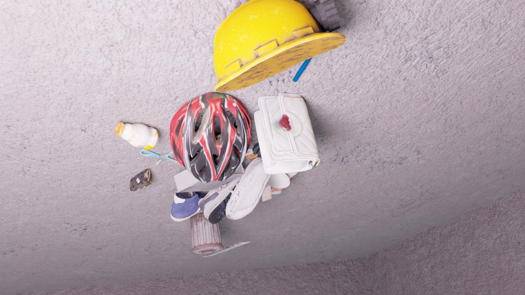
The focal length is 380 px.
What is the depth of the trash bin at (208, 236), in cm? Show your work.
Edges: (201, 212), (201, 255)
True size across the view ~ 18.2 cm
Apparent size = 255 - 212 = 43 px
Distance from the camera = focal length * true size / apparent size = 380 * 18.2 / 43 = 160.8 cm
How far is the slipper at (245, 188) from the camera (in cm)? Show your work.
Edges: (261, 158), (229, 218)
True size across the view ~ 23.2 cm
Apparent size = sqrt((261 - 229)**2 + (218 - 158)**2) = 68 px
Distance from the camera = focal length * true size / apparent size = 380 * 23.2 / 68 = 129.6 cm
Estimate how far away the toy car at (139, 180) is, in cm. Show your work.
Edges: (129, 186), (151, 174)
True size across the view ~ 8.4 cm
Apparent size = sqrt((151 - 129)**2 + (186 - 174)**2) = 25 px
Distance from the camera = focal length * true size / apparent size = 380 * 8.4 / 25 = 127.7 cm
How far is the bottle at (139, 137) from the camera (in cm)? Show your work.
Edges: (115, 129), (158, 140)
True size across the view ~ 11.6 cm
Apparent size = sqrt((158 - 115)**2 + (140 - 129)**2) = 44 px
Distance from the camera = focal length * true size / apparent size = 380 * 11.6 / 44 = 100.2 cm
